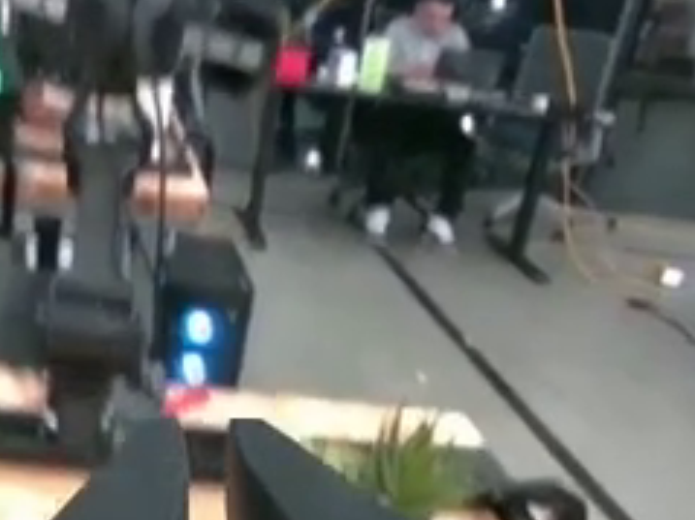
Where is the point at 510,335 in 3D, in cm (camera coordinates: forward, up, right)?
(362.4, -27.9, 56.3)

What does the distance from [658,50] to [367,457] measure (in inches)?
171.09

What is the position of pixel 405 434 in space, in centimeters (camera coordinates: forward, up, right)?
(69.0, -12.4, 3.8)

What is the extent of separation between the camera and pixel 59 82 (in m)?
0.551

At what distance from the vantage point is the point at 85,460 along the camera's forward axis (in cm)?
73.3

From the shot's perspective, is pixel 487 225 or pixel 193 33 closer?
pixel 193 33

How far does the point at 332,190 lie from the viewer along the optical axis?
4.599 metres

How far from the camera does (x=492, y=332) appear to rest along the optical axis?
3.588m

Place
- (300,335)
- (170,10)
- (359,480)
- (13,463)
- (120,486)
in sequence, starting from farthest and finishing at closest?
(300,335) > (13,463) > (359,480) > (170,10) > (120,486)

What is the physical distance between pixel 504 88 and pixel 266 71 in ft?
13.082

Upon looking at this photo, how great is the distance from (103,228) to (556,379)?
2.772 meters

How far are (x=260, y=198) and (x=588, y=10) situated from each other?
1.665m

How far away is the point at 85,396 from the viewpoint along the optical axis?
731mm

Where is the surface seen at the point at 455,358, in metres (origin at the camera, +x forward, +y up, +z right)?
(3.293, -0.333, 0.338)

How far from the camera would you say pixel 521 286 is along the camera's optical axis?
423.4 centimetres

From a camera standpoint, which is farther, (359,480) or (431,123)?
(431,123)

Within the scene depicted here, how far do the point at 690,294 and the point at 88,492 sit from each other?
14.632ft

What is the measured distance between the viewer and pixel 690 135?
188.37 inches

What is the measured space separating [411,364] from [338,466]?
2.489m

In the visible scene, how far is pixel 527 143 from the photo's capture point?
4.628 m

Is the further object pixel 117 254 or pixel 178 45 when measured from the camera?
pixel 117 254

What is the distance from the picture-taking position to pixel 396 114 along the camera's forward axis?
4.419 meters

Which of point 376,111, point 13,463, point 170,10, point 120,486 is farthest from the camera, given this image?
point 376,111
